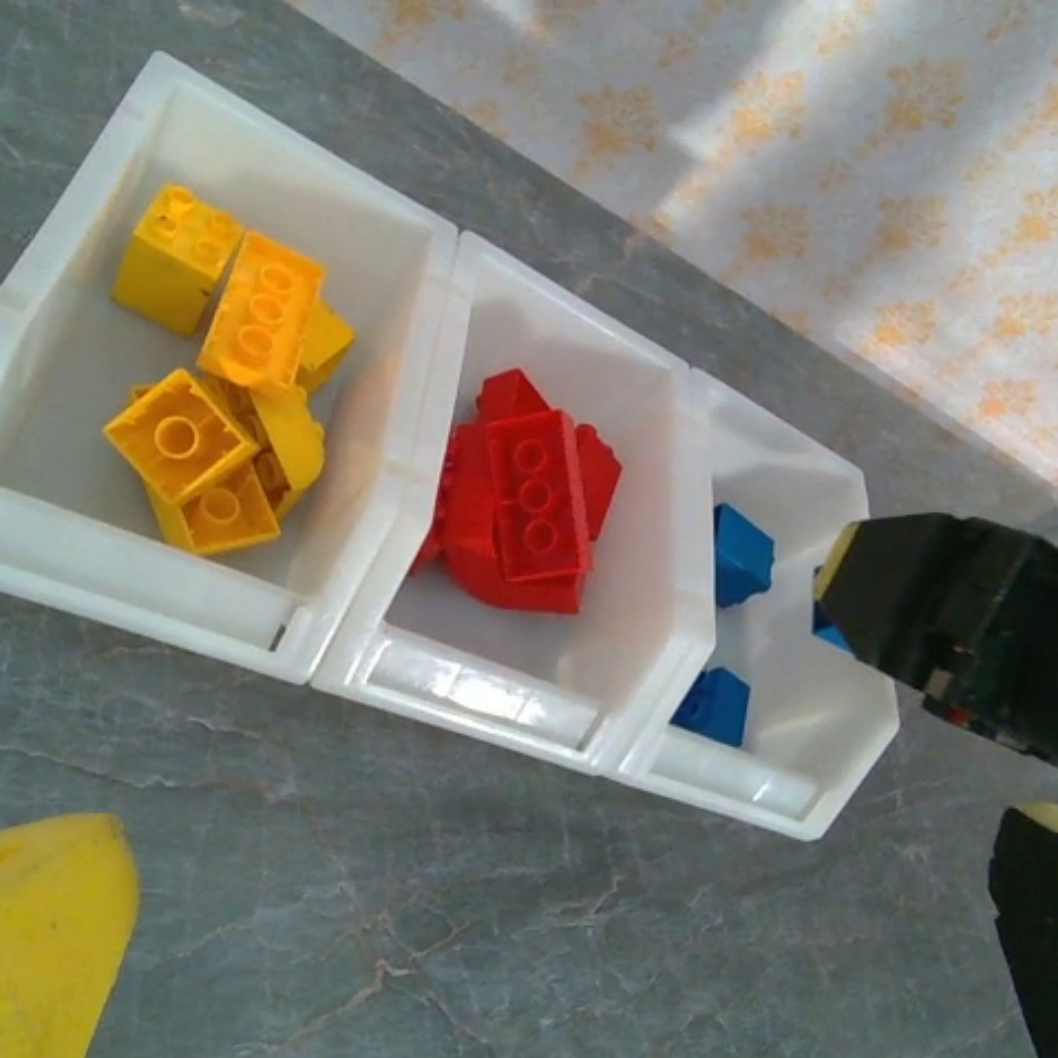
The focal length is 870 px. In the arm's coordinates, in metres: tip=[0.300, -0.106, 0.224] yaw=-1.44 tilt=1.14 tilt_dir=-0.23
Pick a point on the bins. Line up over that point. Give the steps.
Bins: pixel (493, 696)
Going straight down, the gripper lands at: (104, 988)
Gap right in the image ≈ 0.096 m
Gap up in the image ≈ 0.093 m
Image right, in the arm's axes = (cos(yaw), sin(yaw)) = (cos(-1.44), sin(-1.44)) = (0.130, -0.991)
Image up, in the arm's axes = (-sin(yaw), cos(yaw)) = (0.991, 0.130)
Move = gap right * image right + gap up * image up = 0.096 * (0.130, -0.991) + 0.093 * (0.991, 0.130) = (0.105, -0.083) m
Goal = tip + move = (0.300, -0.106) + (0.105, -0.083) = (0.405, -0.189) m
Length of the move = sqrt(0.105^2 + (-0.083)^2) = 0.134 m
Lined up to begin with (within 0.02 m)? 0.134 >= 0.02, so no
